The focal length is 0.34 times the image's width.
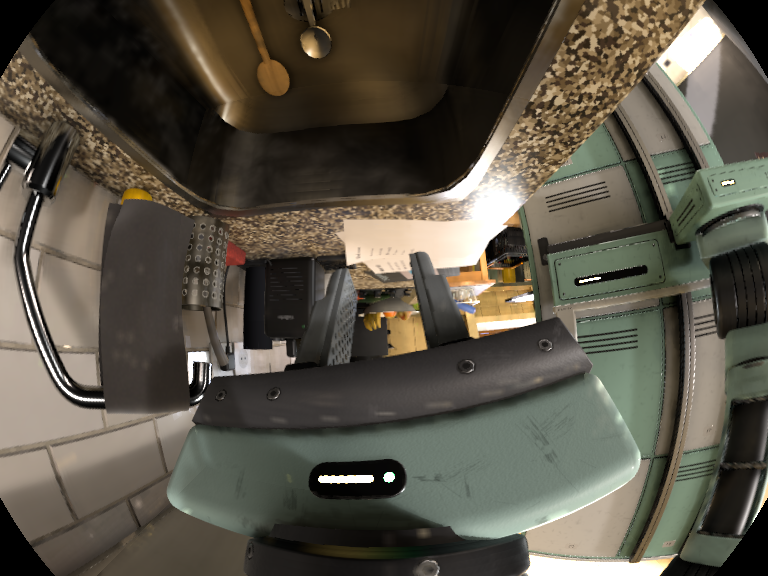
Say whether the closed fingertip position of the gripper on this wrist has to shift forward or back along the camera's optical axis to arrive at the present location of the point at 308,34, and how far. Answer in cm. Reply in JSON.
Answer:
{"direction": "forward", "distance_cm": 4.6}

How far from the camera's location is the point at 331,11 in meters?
0.175

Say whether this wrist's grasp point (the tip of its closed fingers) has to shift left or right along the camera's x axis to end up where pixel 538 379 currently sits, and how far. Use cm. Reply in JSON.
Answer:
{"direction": "right", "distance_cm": 3.5}

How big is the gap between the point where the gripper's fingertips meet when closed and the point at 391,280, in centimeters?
74.4

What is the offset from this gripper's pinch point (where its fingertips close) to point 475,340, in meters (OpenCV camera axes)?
(0.024, 0.021, -0.089)

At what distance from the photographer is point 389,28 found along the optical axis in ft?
0.678

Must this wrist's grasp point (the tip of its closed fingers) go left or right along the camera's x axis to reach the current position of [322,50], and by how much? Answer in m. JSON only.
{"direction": "left", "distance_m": 0.076}

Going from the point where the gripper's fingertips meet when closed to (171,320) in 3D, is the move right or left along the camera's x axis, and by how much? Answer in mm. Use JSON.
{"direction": "left", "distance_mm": 198}

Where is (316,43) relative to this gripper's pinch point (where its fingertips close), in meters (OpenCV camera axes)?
(-0.082, -0.294, 0.065)

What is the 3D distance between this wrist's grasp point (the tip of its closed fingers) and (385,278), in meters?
0.708

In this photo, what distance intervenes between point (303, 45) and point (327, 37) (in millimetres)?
32

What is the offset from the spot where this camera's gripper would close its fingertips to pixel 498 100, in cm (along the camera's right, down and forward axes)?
(10.6, -16.4, 2.9)

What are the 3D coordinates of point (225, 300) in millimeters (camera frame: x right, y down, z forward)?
(-367, 29, 535)

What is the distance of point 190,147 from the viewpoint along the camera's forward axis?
0.246 meters

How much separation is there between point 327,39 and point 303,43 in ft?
0.098

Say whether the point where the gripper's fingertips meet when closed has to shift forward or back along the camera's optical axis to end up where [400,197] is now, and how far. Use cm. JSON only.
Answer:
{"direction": "forward", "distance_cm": 19.0}

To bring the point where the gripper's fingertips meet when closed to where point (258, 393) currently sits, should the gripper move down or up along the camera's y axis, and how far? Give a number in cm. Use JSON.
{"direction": "down", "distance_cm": 3.7}

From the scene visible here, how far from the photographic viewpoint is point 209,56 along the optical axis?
193 millimetres

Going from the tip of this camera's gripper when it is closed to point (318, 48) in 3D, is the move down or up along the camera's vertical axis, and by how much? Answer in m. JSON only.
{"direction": "up", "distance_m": 0.293}

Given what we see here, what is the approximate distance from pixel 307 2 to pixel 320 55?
0.288ft
